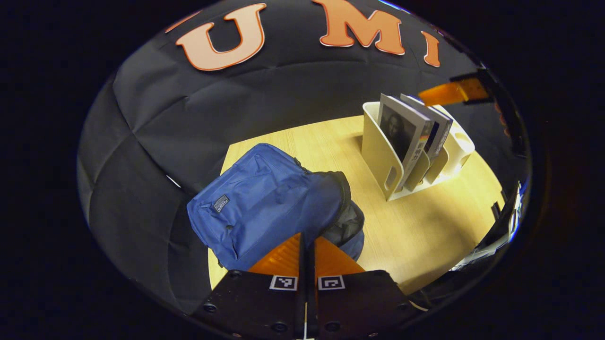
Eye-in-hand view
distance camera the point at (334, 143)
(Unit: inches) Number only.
20.8
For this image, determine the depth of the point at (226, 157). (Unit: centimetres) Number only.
57.4
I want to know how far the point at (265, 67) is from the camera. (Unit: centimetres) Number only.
35.9
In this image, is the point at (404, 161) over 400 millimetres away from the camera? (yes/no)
no
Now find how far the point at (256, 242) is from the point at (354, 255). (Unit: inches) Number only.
7.6
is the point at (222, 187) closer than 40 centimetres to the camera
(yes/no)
yes
